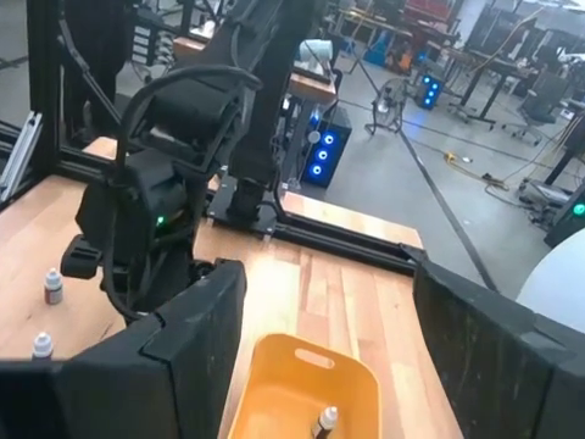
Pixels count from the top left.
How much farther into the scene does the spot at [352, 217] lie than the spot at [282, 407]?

approximately 42.5 centimeters

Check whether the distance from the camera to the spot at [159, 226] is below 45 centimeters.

yes

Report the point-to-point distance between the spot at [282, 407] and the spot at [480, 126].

approximately 553.1 centimeters

